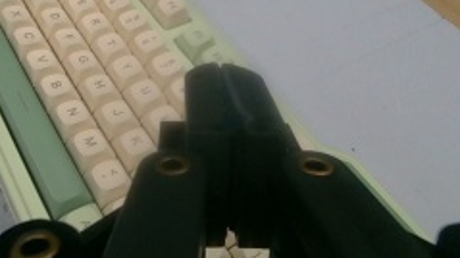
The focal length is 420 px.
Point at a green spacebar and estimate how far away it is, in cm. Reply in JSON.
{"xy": [58, 180], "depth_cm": 17.9}
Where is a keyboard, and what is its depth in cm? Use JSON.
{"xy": [74, 35], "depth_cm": 23.2}
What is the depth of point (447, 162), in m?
0.268
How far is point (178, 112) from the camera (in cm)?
21.1
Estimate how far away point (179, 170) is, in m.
0.074
